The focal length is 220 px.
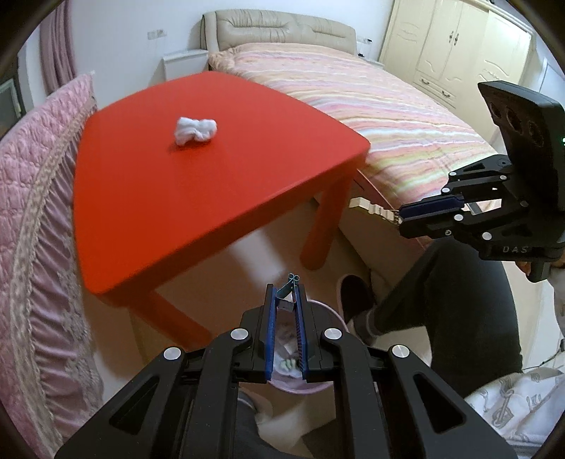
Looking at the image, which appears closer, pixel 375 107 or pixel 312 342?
pixel 312 342

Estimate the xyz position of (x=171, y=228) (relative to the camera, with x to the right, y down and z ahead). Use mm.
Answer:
(-125, -12, 217)

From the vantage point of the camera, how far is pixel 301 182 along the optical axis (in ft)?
0.921

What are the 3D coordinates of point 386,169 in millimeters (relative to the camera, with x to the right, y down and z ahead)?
(240, -165, 454)

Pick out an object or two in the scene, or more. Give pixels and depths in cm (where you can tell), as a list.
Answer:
- red table (212, 191): 25.4 cm
- cream wardrobe (459, 46)
- pale pink bin (317, 387): 35.6 cm
- small teal binder clip (291, 281)
- crumpled white tissue (195, 130): 29.0 cm
- striped bed (371, 106): 68.6 cm

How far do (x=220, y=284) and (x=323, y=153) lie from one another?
51.7 cm

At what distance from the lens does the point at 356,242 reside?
0.678 metres

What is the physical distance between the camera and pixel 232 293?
25.81 inches

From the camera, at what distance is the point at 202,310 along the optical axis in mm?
610

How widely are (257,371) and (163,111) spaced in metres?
0.554

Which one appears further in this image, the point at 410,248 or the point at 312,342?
the point at 410,248

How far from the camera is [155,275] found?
20.6 centimetres

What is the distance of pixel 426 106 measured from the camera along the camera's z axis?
1.012 m

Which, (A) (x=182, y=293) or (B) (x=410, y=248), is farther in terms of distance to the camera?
(A) (x=182, y=293)

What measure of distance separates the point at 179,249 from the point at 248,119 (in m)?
0.294

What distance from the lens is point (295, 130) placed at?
360 millimetres

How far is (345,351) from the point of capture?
0.068 meters

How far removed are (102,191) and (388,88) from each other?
59.99 inches
